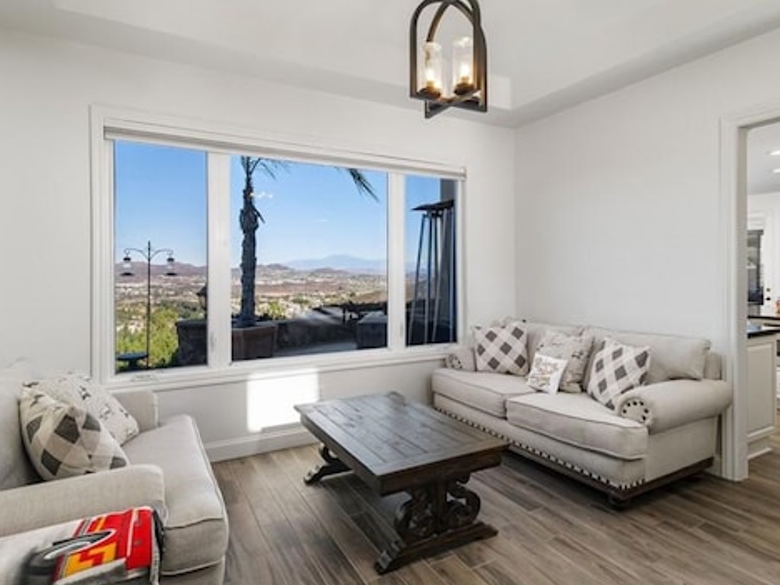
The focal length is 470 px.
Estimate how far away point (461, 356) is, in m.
4.188
